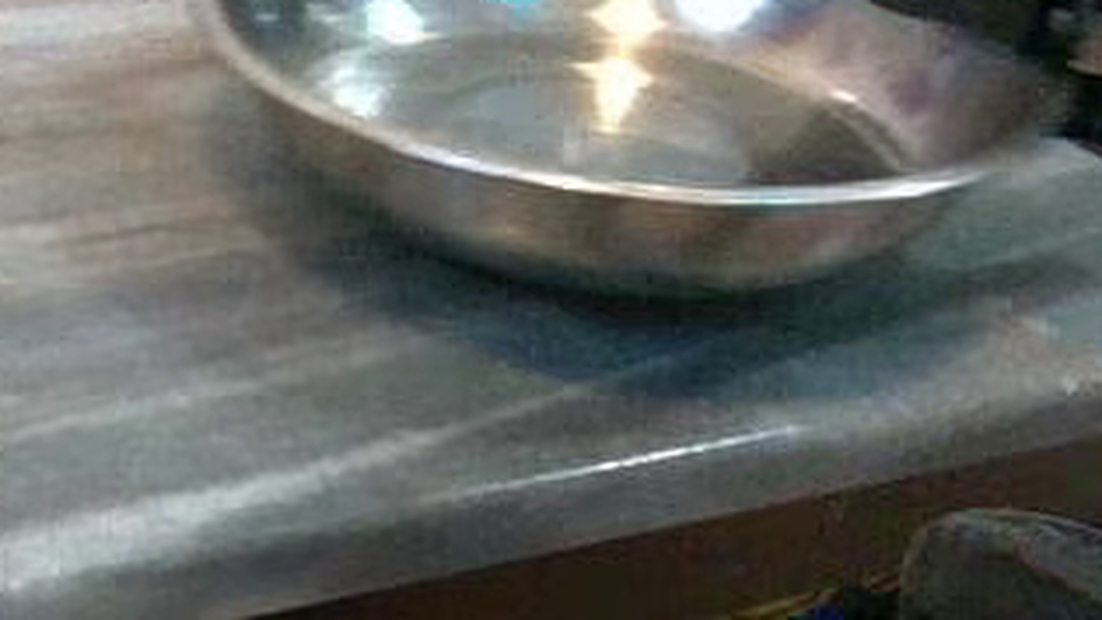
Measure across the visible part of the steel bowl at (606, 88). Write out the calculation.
Real size: about 13.9 cm
Edge pixels: (214, 45), (1038, 137)
Apparent size = sqrt((1038 - 214)^2 + (137 - 45)^2) = 829 px
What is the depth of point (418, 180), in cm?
22.4
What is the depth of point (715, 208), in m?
0.21
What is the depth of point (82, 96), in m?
0.27
